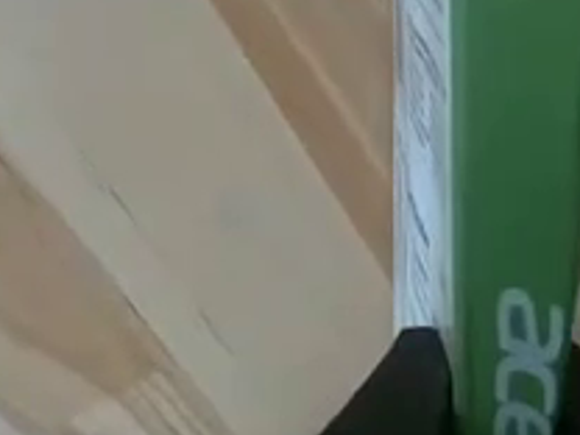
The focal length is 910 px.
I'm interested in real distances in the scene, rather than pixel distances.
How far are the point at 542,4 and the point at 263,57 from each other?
9.6 cm

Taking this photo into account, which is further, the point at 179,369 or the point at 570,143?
the point at 179,369

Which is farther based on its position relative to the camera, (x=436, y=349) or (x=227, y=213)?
(x=227, y=213)

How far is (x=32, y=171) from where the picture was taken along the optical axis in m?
0.165

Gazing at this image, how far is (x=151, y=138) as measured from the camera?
0.531 feet

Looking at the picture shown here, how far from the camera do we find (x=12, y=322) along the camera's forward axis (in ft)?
0.579

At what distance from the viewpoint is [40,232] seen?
169 mm

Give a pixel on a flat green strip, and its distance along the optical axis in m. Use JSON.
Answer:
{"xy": [539, 34], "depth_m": 0.064}

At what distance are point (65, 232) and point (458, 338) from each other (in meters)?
0.108

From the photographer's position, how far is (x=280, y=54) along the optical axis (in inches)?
6.12

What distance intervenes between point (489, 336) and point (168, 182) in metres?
0.099

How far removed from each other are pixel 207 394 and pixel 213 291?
23mm

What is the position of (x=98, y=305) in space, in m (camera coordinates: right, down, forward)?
(-0.035, 0.016, 0.175)

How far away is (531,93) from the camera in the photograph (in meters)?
0.066

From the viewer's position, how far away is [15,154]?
0.164m

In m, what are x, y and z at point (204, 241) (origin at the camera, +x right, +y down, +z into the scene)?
(-0.015, 0.004, 0.169)

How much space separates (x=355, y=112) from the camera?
0.523ft

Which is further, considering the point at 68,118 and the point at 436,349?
the point at 68,118
